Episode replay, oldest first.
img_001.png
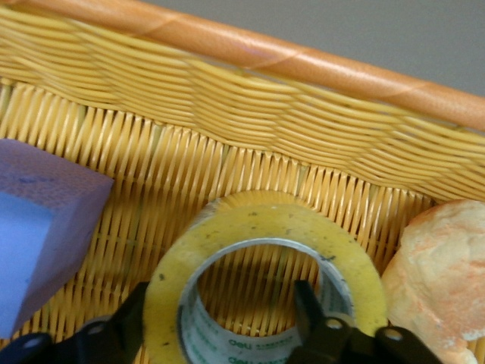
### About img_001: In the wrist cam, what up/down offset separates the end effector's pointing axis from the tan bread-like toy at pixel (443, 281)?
18 millimeters up

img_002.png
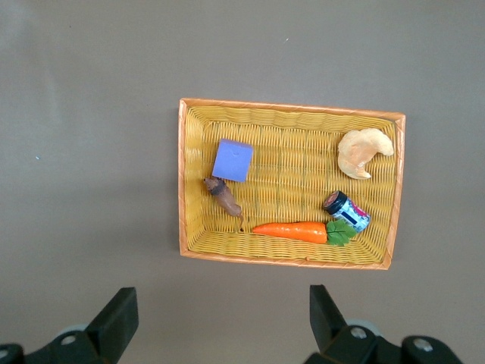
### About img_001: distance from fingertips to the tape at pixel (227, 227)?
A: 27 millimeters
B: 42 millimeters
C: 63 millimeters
C

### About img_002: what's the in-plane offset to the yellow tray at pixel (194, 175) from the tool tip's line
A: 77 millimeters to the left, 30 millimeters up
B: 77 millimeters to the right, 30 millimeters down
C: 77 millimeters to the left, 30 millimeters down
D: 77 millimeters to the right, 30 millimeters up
A

